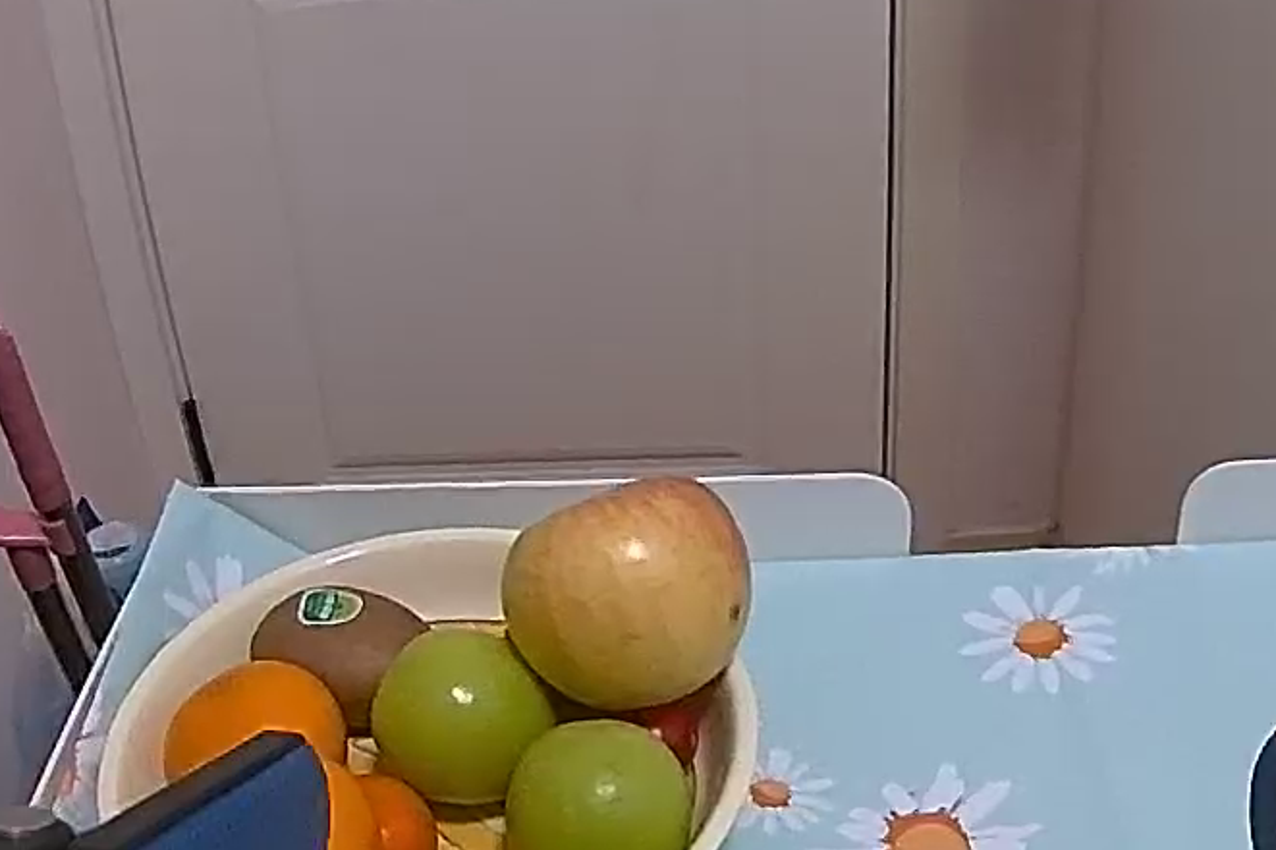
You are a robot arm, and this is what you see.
Which side of the image has the kiwi in it, right or left?
A. left
B. right
=> A.
If the gripper is at the image centre, which way, left or right, must it move in the image to get away from the kiwi?
A. left
B. right
=> B.
